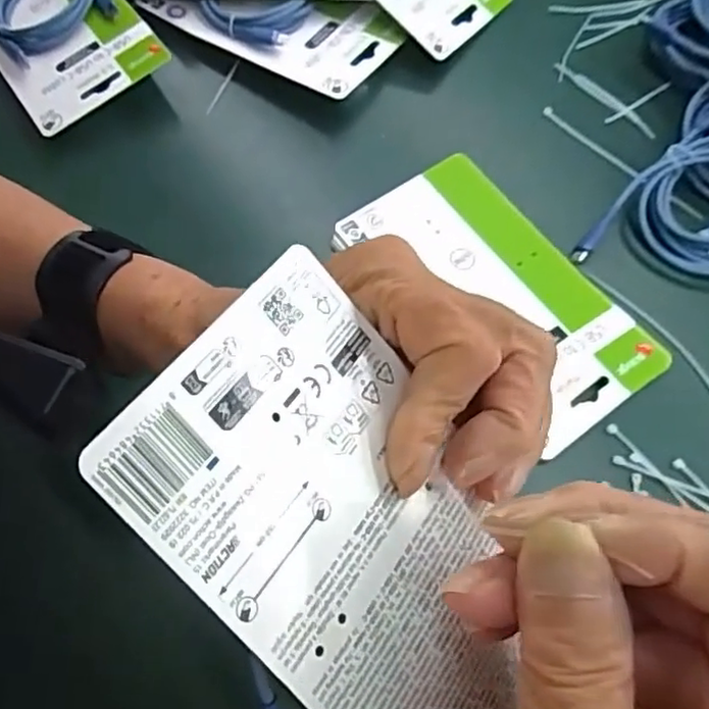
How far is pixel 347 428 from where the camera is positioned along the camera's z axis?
0.191 m

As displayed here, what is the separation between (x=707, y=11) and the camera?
1.601 ft

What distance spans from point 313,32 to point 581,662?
0.438 meters

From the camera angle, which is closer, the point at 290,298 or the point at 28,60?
the point at 290,298

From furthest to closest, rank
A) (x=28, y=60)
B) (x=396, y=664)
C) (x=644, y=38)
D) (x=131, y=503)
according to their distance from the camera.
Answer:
(x=644, y=38), (x=28, y=60), (x=396, y=664), (x=131, y=503)

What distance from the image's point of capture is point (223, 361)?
16.9 cm

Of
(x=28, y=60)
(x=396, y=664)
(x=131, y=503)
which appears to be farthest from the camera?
(x=28, y=60)

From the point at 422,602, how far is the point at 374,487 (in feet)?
0.125

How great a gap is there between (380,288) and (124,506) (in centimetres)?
10.3

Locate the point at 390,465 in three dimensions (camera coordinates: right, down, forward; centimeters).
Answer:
(0.9, 3.5, 19.4)

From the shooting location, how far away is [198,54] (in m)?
0.467

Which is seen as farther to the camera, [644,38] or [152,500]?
[644,38]

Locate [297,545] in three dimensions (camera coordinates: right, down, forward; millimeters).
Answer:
(-17, 53, 170)

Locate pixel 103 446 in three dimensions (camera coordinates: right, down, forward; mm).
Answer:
(-60, 22, 143)

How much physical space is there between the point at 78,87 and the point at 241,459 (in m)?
0.370

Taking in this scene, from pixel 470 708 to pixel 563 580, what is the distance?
7.6 cm

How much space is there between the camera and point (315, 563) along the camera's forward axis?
0.567 feet

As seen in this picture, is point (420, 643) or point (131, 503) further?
point (420, 643)

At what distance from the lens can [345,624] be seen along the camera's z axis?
174mm

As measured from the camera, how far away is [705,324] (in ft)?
1.631

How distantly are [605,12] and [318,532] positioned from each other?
476mm

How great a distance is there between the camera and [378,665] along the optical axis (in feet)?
0.586

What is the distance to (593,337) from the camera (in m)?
0.392
